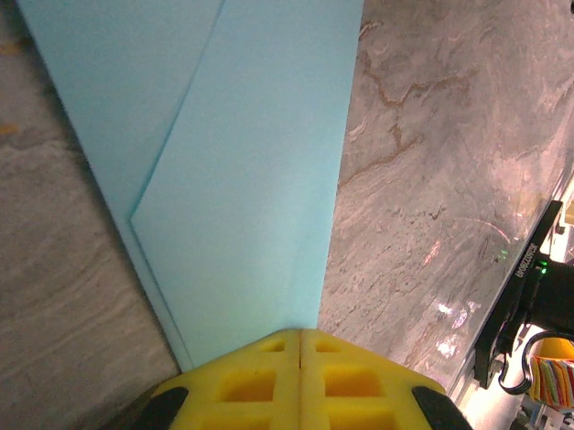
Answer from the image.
The spot at (457, 389) is at a depth of 25.9 centimeters.
Comparing the spot at (389, 274) and the spot at (367, 376), the smaller distance from the camera belongs to the spot at (367, 376).
The depth at the spot at (503, 264) is 26.6 centimeters.
From the camera's viewpoint, the farther of the spot at (406, 70) and the spot at (429, 356) is the spot at (429, 356).
